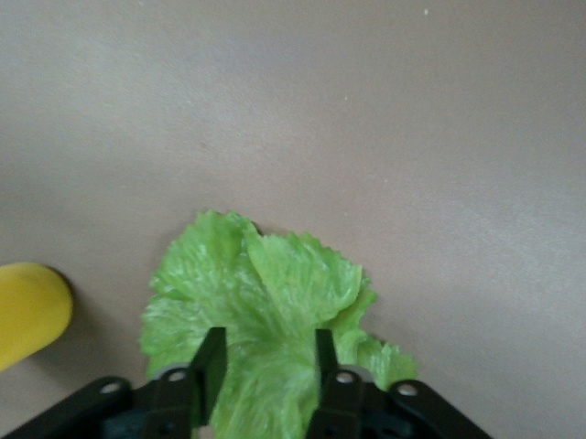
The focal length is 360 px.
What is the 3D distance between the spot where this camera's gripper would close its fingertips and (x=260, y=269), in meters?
0.038

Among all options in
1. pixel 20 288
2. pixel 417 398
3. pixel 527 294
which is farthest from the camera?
pixel 527 294

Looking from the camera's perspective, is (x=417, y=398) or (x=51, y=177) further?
(x=51, y=177)

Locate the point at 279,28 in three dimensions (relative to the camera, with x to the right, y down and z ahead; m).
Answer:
(-0.008, -0.100, 0.182)

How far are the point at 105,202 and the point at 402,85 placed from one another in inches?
6.61

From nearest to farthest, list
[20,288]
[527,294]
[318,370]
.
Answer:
[318,370]
[20,288]
[527,294]

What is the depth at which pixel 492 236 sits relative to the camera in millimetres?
183

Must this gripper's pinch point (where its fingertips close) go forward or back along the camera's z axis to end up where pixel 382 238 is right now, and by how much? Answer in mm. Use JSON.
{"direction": "forward", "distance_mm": 21}

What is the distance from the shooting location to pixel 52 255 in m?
0.191

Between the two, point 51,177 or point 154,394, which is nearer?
point 154,394

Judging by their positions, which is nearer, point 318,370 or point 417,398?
point 417,398

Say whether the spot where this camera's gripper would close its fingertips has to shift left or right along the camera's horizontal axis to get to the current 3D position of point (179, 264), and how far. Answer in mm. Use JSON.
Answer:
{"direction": "left", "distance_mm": 49}

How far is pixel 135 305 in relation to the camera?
0.190 m

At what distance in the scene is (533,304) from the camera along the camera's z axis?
0.602 feet

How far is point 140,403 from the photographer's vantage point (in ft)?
0.362

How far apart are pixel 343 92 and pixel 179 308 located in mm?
140

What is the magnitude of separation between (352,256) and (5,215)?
0.620 feet

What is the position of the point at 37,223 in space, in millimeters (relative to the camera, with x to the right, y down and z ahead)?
(-140, 1, 191)

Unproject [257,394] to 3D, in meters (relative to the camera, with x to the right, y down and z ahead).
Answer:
(-0.018, 0.084, 0.170)

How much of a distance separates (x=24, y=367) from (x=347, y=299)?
182 mm

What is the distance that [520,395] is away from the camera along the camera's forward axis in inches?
7.30

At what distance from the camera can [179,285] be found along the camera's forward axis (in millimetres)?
181

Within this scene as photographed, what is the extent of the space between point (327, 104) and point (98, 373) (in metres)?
0.191

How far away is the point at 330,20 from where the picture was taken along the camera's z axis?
0.595 feet

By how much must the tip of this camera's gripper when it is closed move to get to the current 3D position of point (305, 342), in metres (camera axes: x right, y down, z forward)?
(0.016, 0.000, 0.010)

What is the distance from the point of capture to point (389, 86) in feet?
0.596

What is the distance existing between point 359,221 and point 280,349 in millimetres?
76
